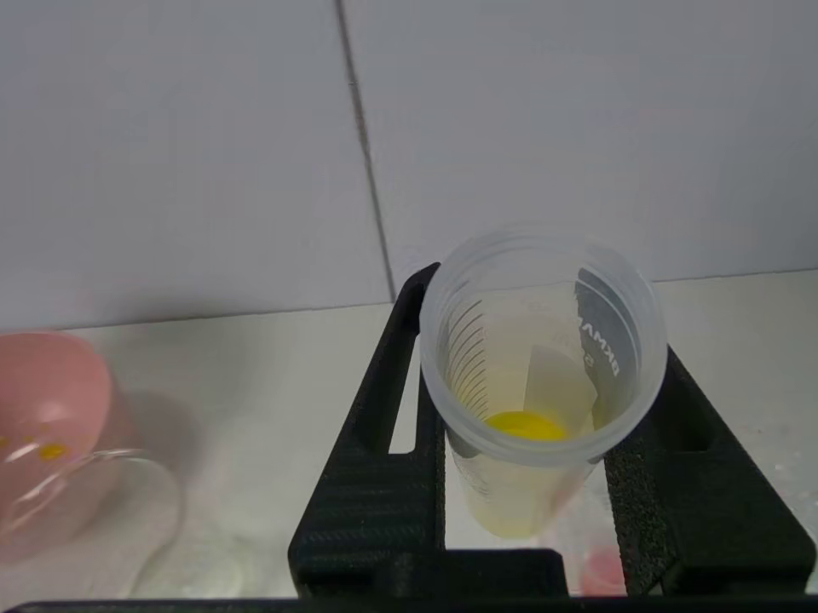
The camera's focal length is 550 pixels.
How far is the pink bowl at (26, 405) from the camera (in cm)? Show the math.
Actual size ≈ 14.0 cm
Edge pixels: (31, 332), (31, 553)
Apparent size = 553 - 332 = 221 px
Depth = focal length · actual size / apparent size = 550 · 14.0 / 221 = 34.8 cm
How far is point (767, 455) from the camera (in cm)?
37.2
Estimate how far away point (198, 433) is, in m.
0.394
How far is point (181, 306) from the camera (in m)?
0.446
